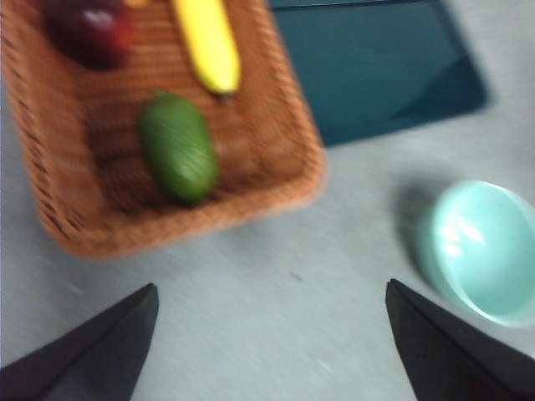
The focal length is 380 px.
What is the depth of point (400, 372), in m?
0.333
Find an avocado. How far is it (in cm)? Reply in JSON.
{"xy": [176, 147], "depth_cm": 26.2}
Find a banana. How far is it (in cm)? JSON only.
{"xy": [206, 43], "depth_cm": 30.8}
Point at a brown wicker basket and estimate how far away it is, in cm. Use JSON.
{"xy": [183, 225], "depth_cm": 25.0}
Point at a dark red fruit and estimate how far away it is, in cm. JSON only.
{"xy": [91, 32], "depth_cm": 26.7}
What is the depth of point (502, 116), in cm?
45.5
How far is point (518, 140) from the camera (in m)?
0.452
